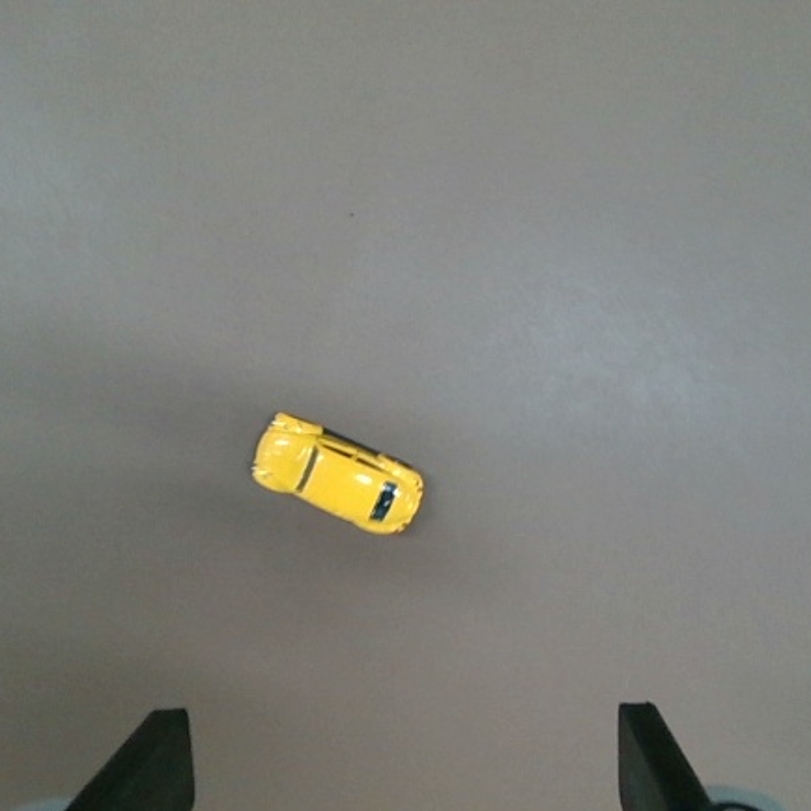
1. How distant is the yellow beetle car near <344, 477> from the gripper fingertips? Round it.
approximately 28 cm
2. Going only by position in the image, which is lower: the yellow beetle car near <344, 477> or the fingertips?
the fingertips
